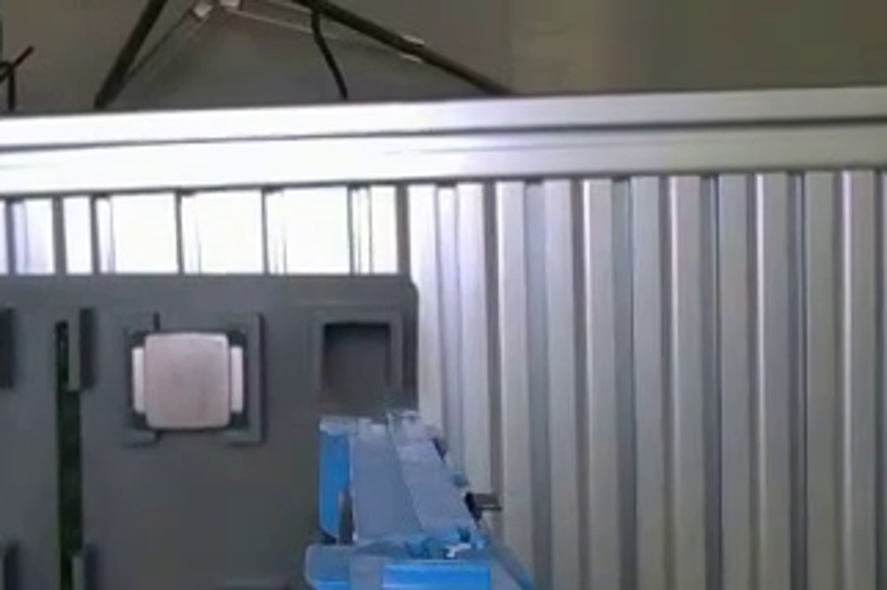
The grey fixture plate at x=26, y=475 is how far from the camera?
49.3 centimeters
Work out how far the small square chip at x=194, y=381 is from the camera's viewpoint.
47.9 centimeters
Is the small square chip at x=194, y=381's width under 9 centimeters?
Yep
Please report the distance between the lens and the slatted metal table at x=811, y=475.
50.3 centimeters
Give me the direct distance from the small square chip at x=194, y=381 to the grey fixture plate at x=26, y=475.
9.0 centimeters
